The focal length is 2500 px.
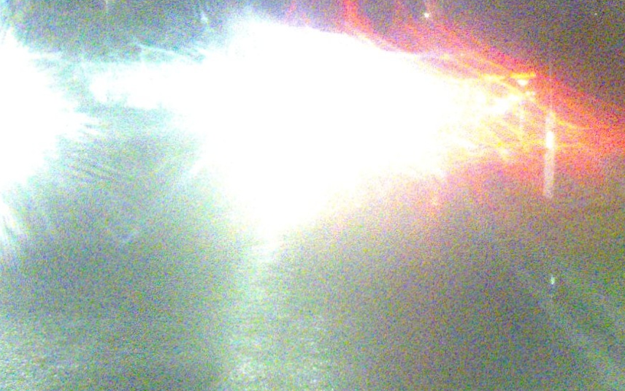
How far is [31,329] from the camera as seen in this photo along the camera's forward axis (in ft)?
51.2

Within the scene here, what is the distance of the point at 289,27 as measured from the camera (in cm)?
7066

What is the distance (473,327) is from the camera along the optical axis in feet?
52.7

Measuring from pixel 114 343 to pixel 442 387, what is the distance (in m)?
2.59

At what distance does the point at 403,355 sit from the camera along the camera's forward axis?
14.4 meters

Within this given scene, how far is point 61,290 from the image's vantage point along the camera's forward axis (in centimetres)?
1877

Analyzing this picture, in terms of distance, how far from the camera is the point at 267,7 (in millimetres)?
70625

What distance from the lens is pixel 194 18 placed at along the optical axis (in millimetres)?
70443

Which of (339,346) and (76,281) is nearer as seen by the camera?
(339,346)

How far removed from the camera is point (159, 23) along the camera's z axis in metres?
70.5

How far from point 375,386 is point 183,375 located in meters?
1.23

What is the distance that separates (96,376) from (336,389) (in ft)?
4.81

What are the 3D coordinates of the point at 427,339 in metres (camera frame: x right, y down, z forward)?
(0.69, 0.86, 15.05)

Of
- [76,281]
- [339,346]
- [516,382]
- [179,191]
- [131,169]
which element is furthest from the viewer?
[179,191]

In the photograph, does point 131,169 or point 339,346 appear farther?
point 131,169

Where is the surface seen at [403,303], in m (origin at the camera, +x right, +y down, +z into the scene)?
(0.63, 0.74, 17.37)

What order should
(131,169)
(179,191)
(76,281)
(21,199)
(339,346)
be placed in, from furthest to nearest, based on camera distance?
(179,191) > (131,169) > (21,199) > (76,281) > (339,346)

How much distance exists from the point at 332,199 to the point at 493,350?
56015 mm

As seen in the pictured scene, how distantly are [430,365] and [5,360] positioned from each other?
7.79 feet

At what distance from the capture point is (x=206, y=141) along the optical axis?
232 ft

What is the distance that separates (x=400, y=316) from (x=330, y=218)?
53899 mm

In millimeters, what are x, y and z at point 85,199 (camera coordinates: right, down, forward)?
(-2878, 48, 31879)
